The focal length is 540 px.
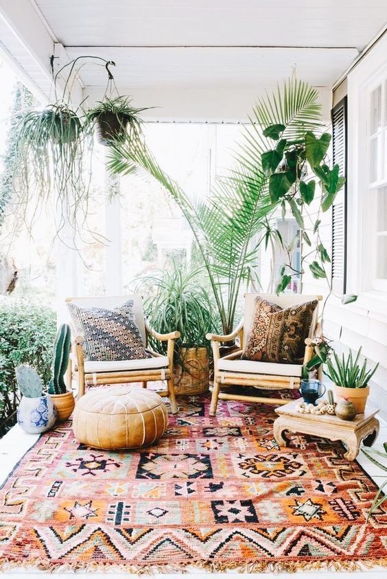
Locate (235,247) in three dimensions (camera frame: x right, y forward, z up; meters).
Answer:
(0.34, 4.34, 0.34)

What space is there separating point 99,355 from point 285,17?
2529mm

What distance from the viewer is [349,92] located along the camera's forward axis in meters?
4.19

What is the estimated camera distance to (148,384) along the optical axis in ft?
15.2

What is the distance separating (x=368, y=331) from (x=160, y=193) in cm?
349

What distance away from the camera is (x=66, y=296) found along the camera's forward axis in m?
4.65

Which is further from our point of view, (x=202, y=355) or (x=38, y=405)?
(x=202, y=355)

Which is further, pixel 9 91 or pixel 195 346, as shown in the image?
pixel 9 91

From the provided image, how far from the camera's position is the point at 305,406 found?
3.01 meters

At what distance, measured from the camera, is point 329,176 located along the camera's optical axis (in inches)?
142

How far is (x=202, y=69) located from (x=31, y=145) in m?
1.84

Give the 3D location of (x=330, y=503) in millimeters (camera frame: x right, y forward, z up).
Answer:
(612, 2398, -959)

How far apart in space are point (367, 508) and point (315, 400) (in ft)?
2.59

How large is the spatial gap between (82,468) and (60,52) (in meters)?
2.79

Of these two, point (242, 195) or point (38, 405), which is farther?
point (242, 195)

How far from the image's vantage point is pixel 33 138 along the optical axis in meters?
3.15

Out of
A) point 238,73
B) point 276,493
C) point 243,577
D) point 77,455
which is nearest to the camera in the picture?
point 243,577

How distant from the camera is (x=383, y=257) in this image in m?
3.92

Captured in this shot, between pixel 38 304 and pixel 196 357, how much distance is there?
60.6 inches

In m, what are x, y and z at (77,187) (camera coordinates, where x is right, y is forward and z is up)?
(-0.81, 3.73, 0.71)

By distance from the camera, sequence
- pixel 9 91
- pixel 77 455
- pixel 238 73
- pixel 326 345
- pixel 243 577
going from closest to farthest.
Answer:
pixel 243 577
pixel 77 455
pixel 326 345
pixel 238 73
pixel 9 91

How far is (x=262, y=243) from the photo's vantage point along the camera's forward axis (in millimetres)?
6371

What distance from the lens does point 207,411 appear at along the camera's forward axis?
3871mm
